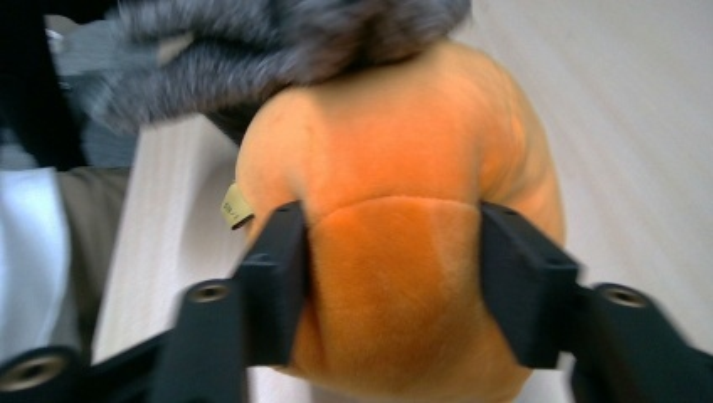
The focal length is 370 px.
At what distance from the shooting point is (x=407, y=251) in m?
0.08

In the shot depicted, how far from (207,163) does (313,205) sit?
149 millimetres

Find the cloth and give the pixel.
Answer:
(278, 42)

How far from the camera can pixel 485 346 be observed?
0.294 feet

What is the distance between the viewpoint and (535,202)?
0.11 m

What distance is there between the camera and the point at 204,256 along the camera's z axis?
0.18 metres

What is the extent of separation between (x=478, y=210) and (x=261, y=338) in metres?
0.06

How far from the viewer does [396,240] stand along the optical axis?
8.4 centimetres

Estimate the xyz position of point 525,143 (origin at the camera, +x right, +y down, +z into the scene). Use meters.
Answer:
(0.049, -0.017, 0.105)

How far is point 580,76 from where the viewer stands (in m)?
0.29

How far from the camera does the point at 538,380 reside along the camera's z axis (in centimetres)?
15.4

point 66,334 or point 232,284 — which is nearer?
point 232,284

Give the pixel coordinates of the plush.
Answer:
(396,158)

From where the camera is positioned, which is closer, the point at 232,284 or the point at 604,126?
the point at 232,284

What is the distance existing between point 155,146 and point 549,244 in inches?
8.70

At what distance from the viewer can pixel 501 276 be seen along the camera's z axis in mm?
79

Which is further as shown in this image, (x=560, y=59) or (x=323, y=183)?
(x=560, y=59)

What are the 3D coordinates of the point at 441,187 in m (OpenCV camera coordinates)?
(0.020, -0.003, 0.086)

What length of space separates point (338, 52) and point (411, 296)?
0.06m
